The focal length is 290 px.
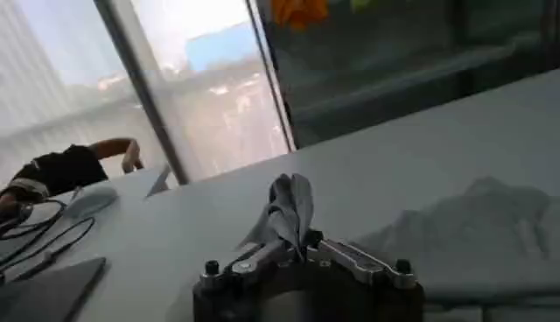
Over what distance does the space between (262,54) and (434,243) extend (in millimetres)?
1288

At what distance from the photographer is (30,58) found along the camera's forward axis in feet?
5.04

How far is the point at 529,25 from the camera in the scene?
4.411ft

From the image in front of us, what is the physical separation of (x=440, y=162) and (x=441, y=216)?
0.12 metres

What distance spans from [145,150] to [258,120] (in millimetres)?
723

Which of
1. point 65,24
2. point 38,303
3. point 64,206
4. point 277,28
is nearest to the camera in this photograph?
point 38,303

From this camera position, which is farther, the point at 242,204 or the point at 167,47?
the point at 167,47

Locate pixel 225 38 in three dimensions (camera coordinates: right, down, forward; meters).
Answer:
(-0.294, -0.670, 1.521)

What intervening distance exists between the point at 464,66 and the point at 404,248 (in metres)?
1.10

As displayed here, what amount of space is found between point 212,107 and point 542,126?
58.91 inches

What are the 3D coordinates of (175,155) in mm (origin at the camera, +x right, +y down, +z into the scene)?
(-644, -57, 1761)

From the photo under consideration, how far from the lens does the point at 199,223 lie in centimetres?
43.5

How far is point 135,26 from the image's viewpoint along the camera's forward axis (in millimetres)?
1487

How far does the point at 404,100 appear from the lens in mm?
1493

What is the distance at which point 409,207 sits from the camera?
1.092 feet

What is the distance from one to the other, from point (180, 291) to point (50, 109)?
1.86m

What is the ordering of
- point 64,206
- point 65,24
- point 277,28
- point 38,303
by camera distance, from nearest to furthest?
point 38,303
point 64,206
point 277,28
point 65,24

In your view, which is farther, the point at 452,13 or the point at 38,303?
the point at 452,13

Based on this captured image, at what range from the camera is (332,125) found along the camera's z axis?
59.58 inches

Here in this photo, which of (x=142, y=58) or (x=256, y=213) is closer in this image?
(x=256, y=213)

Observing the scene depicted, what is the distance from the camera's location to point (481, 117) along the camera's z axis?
48.8cm

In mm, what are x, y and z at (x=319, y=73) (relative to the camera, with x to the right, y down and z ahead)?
(193, -452, 1436)

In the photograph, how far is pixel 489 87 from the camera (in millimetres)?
1322
